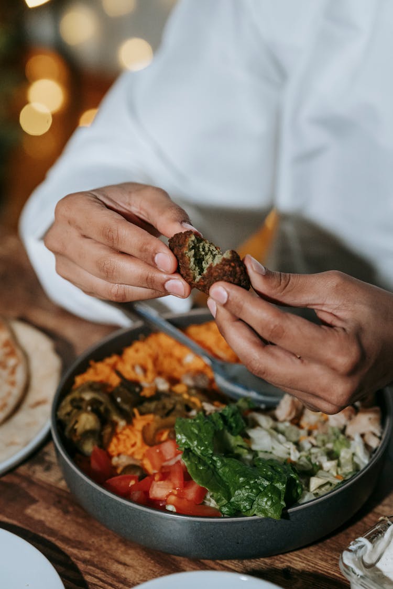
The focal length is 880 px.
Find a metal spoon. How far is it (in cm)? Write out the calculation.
Position in the image: (220, 368)
Endpoints: (114, 304), (275, 404)
Apparent size = sqrt((275 - 114)**2 + (404 - 304)**2) = 190 px
Physical size ~ 12.5 cm
Depth = focal length * physical size / apparent size = 880 * 12.5 / 190 = 57.9 cm
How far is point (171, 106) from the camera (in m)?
0.731
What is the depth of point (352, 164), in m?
0.701
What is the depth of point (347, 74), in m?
0.684
